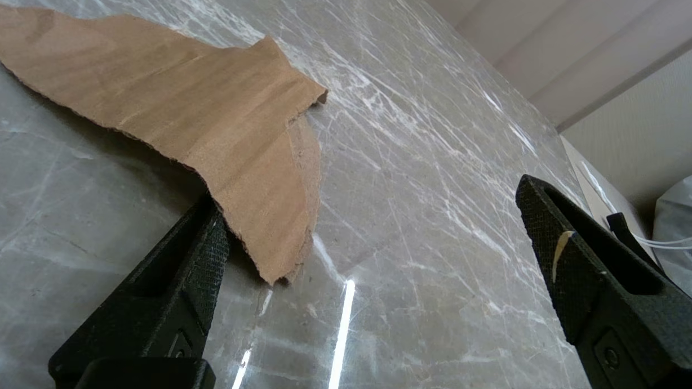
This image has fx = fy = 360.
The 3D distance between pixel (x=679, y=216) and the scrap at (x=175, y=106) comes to 65 cm.
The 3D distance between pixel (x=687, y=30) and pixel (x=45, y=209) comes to 58 cm.
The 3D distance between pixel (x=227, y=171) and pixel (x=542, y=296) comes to 20 cm.
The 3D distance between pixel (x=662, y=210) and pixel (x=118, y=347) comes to 69 cm.
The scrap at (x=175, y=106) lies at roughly 12 cm from the camera.
